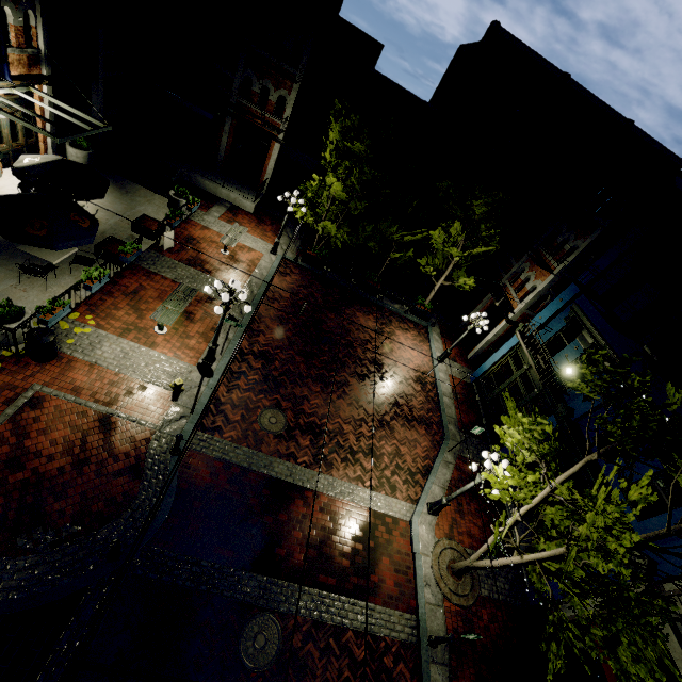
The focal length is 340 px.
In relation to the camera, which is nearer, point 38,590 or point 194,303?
point 38,590

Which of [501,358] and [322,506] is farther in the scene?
[501,358]

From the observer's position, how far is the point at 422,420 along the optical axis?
1515cm

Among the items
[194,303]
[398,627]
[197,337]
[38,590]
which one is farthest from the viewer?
[194,303]

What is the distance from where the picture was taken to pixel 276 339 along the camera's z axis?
47.7 feet

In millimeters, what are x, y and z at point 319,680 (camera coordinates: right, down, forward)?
(-493, 7667, 7703)

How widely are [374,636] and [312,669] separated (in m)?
1.79

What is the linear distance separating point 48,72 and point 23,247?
27.8ft

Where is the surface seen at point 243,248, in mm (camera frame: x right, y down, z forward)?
(-5107, -4828, 17859)

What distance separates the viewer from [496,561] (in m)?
9.57

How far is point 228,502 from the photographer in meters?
9.37

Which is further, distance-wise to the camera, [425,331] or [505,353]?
[425,331]

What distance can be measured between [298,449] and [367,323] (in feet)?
29.0

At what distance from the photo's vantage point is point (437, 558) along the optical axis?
10805 mm

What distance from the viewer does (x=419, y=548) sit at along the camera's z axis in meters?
10.8

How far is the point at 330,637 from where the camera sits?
27.3 ft

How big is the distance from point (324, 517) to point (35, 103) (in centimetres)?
1975

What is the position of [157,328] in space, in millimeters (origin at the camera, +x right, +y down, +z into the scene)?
(-6469, -431, 12000)

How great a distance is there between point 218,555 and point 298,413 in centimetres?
501

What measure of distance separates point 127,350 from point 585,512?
12987 millimetres

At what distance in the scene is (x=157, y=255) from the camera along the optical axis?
1459cm

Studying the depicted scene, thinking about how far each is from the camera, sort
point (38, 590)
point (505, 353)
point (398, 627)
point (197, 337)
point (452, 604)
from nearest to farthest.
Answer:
1. point (38, 590)
2. point (398, 627)
3. point (452, 604)
4. point (197, 337)
5. point (505, 353)

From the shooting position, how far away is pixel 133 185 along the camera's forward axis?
17.3 metres
